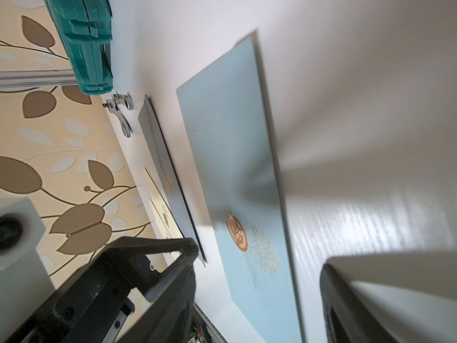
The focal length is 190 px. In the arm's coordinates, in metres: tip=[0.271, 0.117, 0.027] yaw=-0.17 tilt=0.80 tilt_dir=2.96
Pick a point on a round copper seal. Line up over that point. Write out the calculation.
Round copper seal: pixel (237, 232)
Going straight down, the gripper lands at: (288, 248)
Gap right in the picture ≈ -0.052 m
Gap up in the picture ≈ -0.025 m (measured parallel to the ground, though from here the point appears above the landing spot)
Picture right, in the arm's axes = (cos(yaw), sin(yaw)) = (cos(-0.17), sin(-0.17)) = (0.986, -0.169)
Picture up, in the arm's axes = (-sin(yaw), cos(yaw)) = (0.169, 0.986)
Move = gap right * picture right + gap up * picture up = -0.052 * (0.986, -0.169) + (-0.025) * (0.169, 0.986) = (-0.055, -0.016) m
Target = tip + move = (0.271, 0.117) + (-0.055, -0.016) = (0.216, 0.101) m
Distance to move = sqrt((-0.055)^2 + (-0.016)^2) = 0.057 m
Already lined up (within 0.02 m)? 0.057 >= 0.02, so no
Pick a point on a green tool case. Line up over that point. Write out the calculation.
Green tool case: pixel (80, 18)
Going straight down, the gripper lands at: (288, 248)
Gap right in the picture ≈ -0.302 m
Gap up in the picture ≈ 0.136 m
Picture right, in the arm's axes = (cos(yaw), sin(yaw)) = (cos(-0.17), sin(-0.17)) = (0.986, -0.169)
Picture up, in the arm's axes = (-sin(yaw), cos(yaw)) = (0.169, 0.986)
Move = gap right * picture right + gap up * picture up = -0.302 * (0.986, -0.169) + 0.136 * (0.169, 0.986) = (-0.275, 0.185) m
Target = tip + move = (0.271, 0.117) + (-0.275, 0.185) = (-0.004, 0.302) m
Distance to move = sqrt((-0.275)^2 + 0.185^2) = 0.331 m
Already lined up (within 0.02 m)? 0.331 >= 0.02, so no
